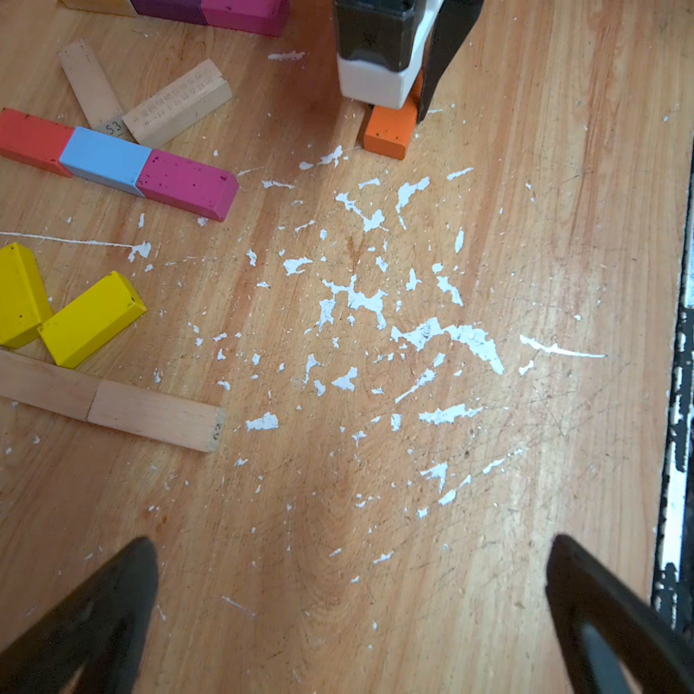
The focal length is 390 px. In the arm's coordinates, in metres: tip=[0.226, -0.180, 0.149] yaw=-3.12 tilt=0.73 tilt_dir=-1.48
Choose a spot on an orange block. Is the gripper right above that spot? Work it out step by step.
Orange block: at (392, 126)
Going straight down, the gripper lands at: (367, 492)
Offset right in the image ~ 0.022 m
Offset up in the image ~ 0.219 m
Image right, in the arm's axes = (cos(yaw), sin(yaw)) = (cos(-3.12), sin(-3.12)) = (-1.000, -0.022)
Image up, in the arm's axes = (-sin(yaw), cos(yaw)) = (0.022, -1.000)
Move = offset right * image right + offset up * image up = 0.022 * (-1.000, -0.022) + 0.219 * (0.022, -1.000) = (-0.017, -0.219) m
Goal = tip + move = (0.226, -0.180) + (-0.017, -0.219) = (0.209, -0.399) m
Length of the move = sqrt((-0.017)**2 + (-0.219)**2) = 0.220 m
Lined up (within 0.02 m)? 0.220 >= 0.02, so no
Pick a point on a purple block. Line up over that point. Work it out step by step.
Purple block: at (191, 186)
Going straight down, the gripper lands at: (367, 492)
Offset right in the image ~ -0.112 m
Offset up in the image ~ 0.180 m
Image right, in the arm's axes = (cos(yaw), sin(yaw)) = (cos(-3.12), sin(-3.12)) = (-1.000, -0.022)
Image up, in the arm's axes = (-sin(yaw), cos(yaw)) = (0.022, -1.000)
Move = offset right * image right + offset up * image up = -0.112 * (-1.000, -0.022) + 0.180 * (0.022, -1.000) = (0.116, -0.178) m
Goal = tip + move = (0.226, -0.180) + (0.116, -0.178) = (0.342, -0.358) m
Length of the move = sqrt(0.116**2 + (-0.178)**2) = 0.212 m
Lined up already (within 0.02 m)? 0.212 >= 0.02, so no
